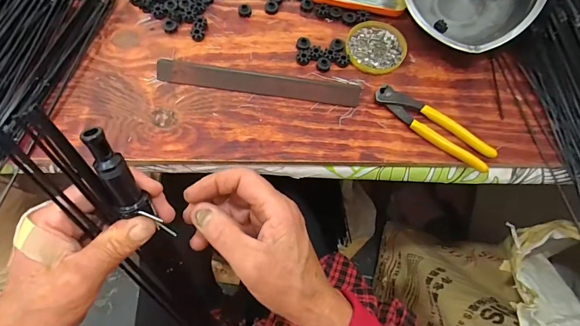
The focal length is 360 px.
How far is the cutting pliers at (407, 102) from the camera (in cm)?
45.2
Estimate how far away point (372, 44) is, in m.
0.497
